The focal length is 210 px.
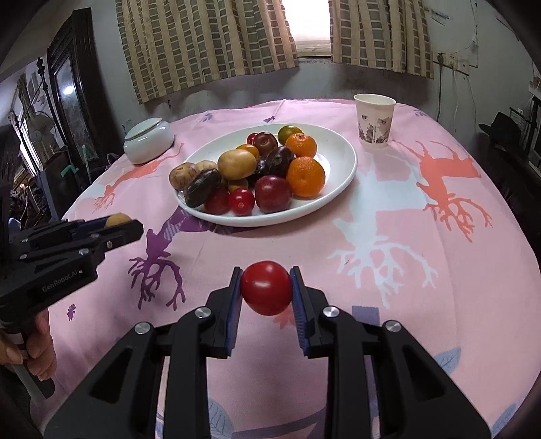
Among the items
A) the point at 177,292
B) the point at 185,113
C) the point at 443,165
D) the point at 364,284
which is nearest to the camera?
the point at 364,284

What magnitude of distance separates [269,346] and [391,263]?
128 millimetres

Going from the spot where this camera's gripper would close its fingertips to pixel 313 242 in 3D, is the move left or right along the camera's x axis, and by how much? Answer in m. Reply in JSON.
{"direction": "right", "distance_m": 0.044}

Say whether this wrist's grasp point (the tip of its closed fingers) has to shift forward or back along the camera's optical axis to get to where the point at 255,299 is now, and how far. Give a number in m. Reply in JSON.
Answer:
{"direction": "back", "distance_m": 0.026}

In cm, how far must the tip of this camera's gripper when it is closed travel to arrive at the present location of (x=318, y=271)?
6.6

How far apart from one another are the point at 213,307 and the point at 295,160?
18.2cm

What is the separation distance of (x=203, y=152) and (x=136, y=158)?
0.229 m

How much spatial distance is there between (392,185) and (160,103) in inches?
51.38

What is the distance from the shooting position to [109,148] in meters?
1.105

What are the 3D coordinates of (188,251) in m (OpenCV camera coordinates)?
(-0.088, 0.034, 0.218)

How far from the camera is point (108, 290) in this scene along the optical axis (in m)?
0.193

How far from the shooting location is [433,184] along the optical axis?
0.211m

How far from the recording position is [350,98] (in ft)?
2.691

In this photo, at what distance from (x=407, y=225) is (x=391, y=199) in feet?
0.140

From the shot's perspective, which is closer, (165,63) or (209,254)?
(209,254)

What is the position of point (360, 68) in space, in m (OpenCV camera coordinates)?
(0.424, -0.699, 0.691)

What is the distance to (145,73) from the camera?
0.810m

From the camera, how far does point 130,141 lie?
0.396m

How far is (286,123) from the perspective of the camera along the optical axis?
359 millimetres

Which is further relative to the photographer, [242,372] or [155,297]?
[155,297]

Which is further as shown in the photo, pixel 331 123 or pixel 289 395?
pixel 331 123

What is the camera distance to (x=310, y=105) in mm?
472

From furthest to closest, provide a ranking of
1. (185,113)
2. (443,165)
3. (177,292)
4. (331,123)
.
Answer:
(185,113), (331,123), (443,165), (177,292)

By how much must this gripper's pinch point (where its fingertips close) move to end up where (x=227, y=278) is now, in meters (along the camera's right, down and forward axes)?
(-0.040, 0.018, 0.059)

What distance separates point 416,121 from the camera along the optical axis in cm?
35.3

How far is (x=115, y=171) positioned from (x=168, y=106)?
0.822 meters

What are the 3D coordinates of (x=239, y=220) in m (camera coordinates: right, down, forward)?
(-0.026, 0.000, 0.189)
